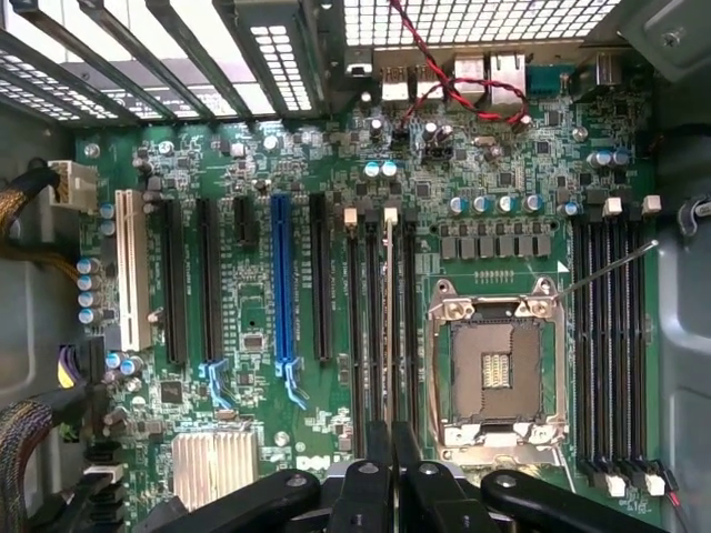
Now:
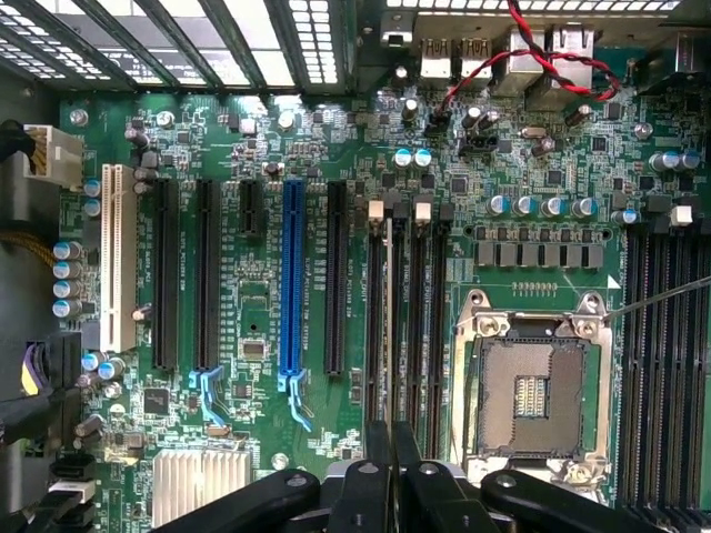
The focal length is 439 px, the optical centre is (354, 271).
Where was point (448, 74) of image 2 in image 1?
[406, 96]
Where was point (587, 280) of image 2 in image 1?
[539, 266]
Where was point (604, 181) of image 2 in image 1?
[549, 179]
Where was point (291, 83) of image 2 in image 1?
[272, 111]
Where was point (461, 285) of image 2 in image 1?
[430, 277]
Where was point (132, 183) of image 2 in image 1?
[141, 205]
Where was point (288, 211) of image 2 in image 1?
[276, 221]
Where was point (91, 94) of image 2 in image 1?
[101, 130]
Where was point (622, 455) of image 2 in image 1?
[579, 417]
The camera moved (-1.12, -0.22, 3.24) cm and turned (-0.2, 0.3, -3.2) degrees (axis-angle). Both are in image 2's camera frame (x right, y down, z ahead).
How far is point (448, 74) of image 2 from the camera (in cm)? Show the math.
In image 1: (406, 96)
Lens distortion: small
With the camera's turn undone = (406, 96) rotated by (0.2, -0.3, 3.2) degrees = (413, 97)
Shift in x = 413 - 448 = -35 px
Pixels from centre = 413 - 354 = 59 px
Depth = (focal length * move right - pixels from centre * move ahead) / shift = (439 * (-1.12) - 59 * 3.24) / (-35) = (-491.68 - 191.16) / (-35) = -682.84 / (-35) = 19.5 cm
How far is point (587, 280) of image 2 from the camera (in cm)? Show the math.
In image 1: (539, 266)
Lens distortion: small
With the camera's turn undone = (539, 266) rotated by (0.2, -0.3, 3.2) degrees = (536, 275)
Shift in x = 536 - 587 = -51 px
Pixels from centre = 536 - 354 = 182 px
Depth = (focal length * move right - pixels from centre * move ahead) / shift = (439 * (-1.12) - 182 * 3.24) / (-51) = (-491.68 - 589.68) / (-51) = -1081.36 / (-51) = 21.2 cm
